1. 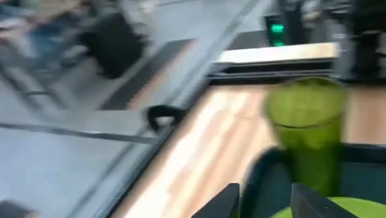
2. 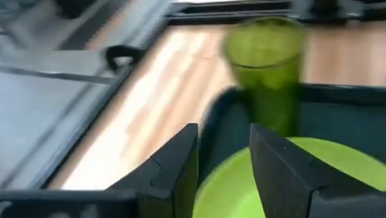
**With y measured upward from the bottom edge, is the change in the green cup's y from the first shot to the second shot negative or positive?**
positive

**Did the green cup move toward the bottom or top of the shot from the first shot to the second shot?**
top

